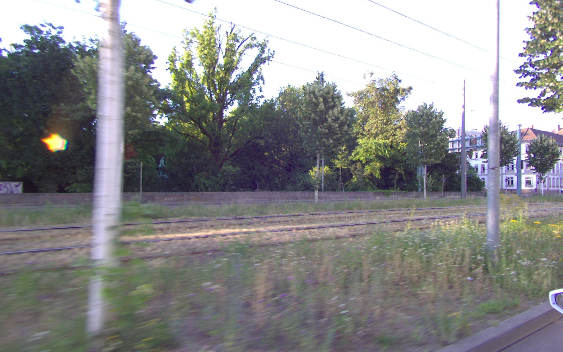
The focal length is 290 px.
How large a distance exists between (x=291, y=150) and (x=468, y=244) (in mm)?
24449

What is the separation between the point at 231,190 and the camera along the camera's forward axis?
25.5m

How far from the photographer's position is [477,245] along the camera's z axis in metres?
4.79

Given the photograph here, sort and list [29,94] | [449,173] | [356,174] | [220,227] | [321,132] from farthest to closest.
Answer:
[449,173] > [356,174] > [29,94] > [321,132] > [220,227]

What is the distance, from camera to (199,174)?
25.1 metres

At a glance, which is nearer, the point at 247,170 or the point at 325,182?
the point at 247,170

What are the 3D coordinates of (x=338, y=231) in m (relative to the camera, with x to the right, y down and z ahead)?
(1.40, 1.32, 7.36)

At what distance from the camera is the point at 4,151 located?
62.5 ft

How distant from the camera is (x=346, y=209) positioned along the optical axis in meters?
13.6

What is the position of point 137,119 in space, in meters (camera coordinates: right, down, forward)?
(-5.78, -2.22, 11.43)

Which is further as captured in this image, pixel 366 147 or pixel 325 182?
pixel 366 147

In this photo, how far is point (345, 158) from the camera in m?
38.2

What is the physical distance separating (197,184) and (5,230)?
17883 millimetres

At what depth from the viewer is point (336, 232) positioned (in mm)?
7125

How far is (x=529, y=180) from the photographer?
228 feet

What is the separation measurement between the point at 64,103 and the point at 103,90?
73.0 ft

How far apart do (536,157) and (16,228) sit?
42854mm

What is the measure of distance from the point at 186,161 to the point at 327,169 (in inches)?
628

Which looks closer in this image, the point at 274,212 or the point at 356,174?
the point at 274,212

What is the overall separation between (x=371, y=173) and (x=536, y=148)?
1744 centimetres

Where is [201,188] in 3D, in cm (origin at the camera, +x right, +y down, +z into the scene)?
(-719, 88, 2511)

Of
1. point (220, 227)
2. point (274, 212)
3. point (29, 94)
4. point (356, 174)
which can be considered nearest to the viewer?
point (220, 227)

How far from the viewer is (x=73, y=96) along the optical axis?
20.3 m
